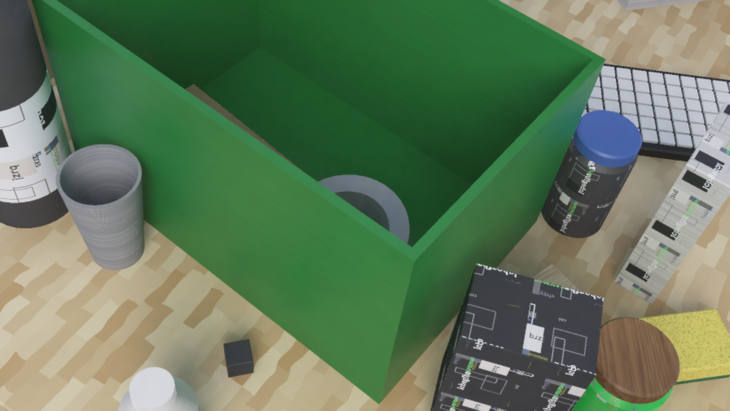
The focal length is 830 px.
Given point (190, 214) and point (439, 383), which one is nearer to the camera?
point (439, 383)

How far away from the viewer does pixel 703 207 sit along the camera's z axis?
0.677m

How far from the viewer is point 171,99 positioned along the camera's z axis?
1.995 feet

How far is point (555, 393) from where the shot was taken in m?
0.595

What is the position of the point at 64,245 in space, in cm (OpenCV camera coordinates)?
(-27.9, 3.8, 77.0)

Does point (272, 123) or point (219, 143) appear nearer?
point (219, 143)

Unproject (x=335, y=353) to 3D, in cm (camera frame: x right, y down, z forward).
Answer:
(-2.5, 12.4, 69.6)

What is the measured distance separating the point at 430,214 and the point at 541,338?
0.270 meters

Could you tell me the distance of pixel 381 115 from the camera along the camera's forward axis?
0.882 meters

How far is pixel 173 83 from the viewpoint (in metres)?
0.604

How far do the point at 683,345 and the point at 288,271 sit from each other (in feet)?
1.172

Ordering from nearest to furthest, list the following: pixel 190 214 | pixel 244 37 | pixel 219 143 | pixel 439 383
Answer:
pixel 219 143, pixel 439 383, pixel 190 214, pixel 244 37

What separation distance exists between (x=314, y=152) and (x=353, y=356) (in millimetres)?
262

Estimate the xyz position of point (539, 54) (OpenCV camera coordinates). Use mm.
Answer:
(146, -127, 693)

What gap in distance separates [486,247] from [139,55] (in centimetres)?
37.5

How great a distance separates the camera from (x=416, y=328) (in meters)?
0.651

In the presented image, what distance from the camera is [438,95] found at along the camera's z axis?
80.5 cm

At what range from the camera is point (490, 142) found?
31.41 inches

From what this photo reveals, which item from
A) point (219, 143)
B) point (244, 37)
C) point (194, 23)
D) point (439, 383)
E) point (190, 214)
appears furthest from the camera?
point (244, 37)

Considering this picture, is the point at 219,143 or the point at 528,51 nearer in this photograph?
the point at 219,143

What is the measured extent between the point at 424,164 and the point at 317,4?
0.645 feet

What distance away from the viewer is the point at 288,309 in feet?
2.309

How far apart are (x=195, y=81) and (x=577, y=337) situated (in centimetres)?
50.4
